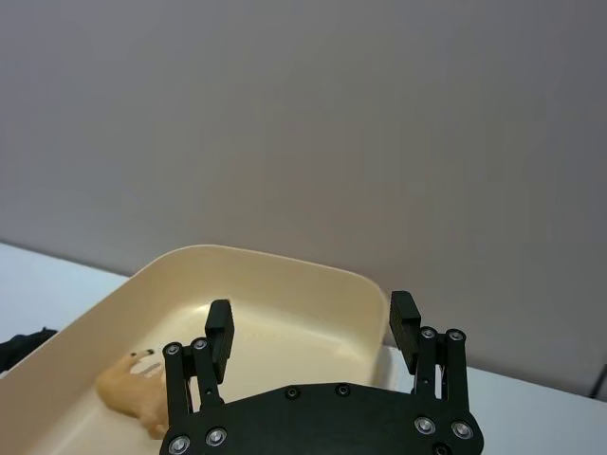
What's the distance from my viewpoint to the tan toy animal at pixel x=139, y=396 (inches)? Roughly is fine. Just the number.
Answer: 12
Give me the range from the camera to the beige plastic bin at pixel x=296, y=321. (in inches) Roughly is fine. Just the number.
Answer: 16
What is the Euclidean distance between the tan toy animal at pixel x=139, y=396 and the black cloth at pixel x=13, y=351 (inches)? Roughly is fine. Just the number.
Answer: 5
